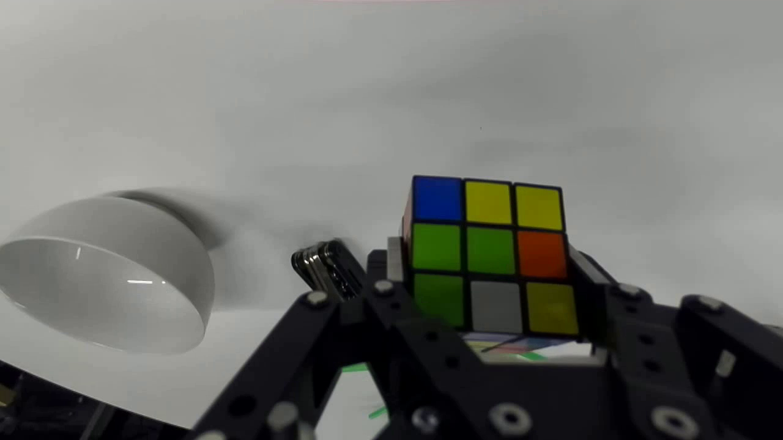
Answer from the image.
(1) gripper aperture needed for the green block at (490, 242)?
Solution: 1.7 centimetres
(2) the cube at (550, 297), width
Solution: 1.7 centimetres
